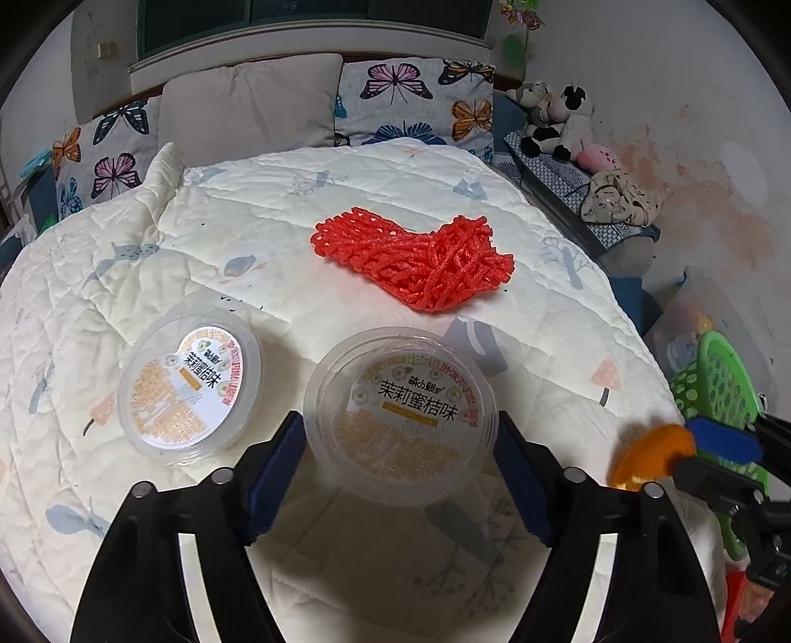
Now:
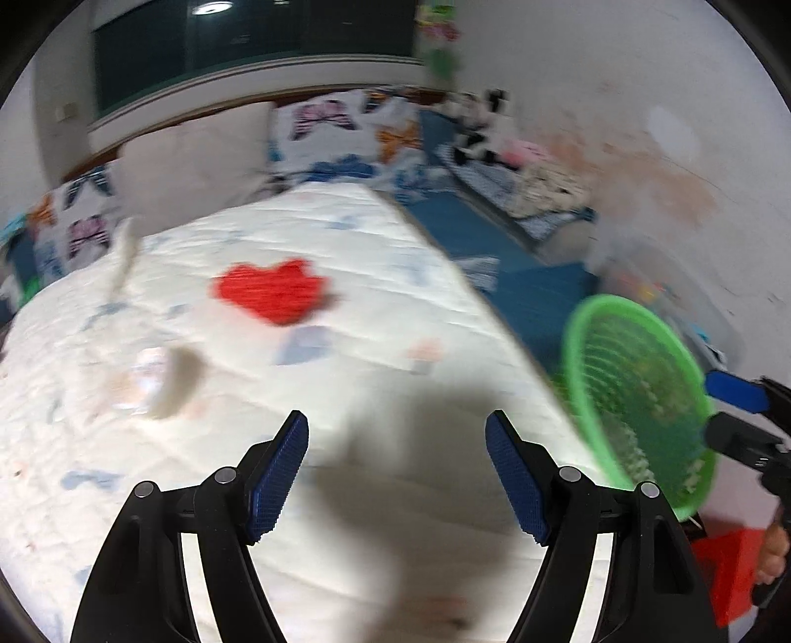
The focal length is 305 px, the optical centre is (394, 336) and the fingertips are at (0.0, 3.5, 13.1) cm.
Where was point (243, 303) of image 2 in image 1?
[372, 270]
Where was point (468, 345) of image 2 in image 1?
[636, 373]
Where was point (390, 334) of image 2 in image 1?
[565, 347]
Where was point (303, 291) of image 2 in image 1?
[491, 272]
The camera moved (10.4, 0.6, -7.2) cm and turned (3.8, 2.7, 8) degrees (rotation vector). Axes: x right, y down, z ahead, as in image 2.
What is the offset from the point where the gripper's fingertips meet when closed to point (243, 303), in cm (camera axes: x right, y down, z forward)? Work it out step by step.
Match in image 1: (372, 270)
Lens distortion: too large to triangulate
Depth ≈ 22.1 cm
Right of the camera ≈ -12.0 cm
Down from the camera ≈ -2.7 cm
From the fingertips = (right, down, depth) − fingertips = (-12.0, -2.7, 22.1) − (0.0, 3.5, 13.1) = (-12.0, -6.2, 9.0) cm
Between the fingers? no
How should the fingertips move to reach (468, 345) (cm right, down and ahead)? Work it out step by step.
Match in image 1: (636, 373)
Lens distortion: too large to triangulate
Depth ≈ 24.3 cm
Right of the camera ≈ 6.1 cm
Down from the camera ≈ 0.7 cm
From the fingertips = (right, down, depth) − fingertips = (6.1, 0.7, 24.3) − (0.0, 3.5, 13.1) = (6.1, -2.8, 11.2) cm
Between the fingers? no
